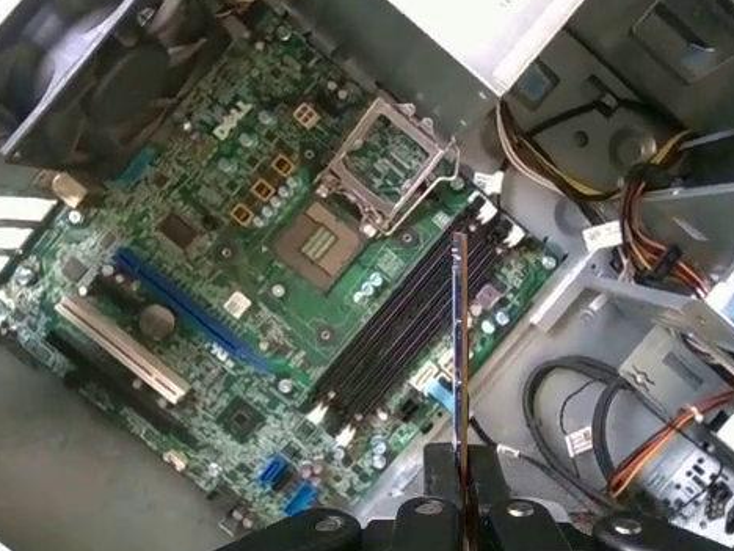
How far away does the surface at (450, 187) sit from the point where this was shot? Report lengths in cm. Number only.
36.2
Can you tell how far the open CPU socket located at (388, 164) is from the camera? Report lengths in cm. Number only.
36.2
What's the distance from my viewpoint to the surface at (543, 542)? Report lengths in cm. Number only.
10.5
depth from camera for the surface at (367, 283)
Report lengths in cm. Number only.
36.6
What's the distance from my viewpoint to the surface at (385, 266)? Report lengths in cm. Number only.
36.7
